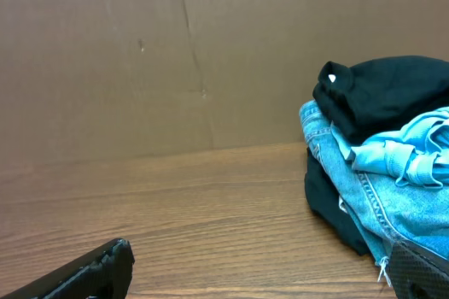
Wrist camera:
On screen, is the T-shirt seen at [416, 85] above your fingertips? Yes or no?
yes

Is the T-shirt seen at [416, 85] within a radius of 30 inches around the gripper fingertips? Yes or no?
yes

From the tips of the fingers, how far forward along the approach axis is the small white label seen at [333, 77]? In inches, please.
approx. 15.3 inches

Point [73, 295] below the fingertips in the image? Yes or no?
yes

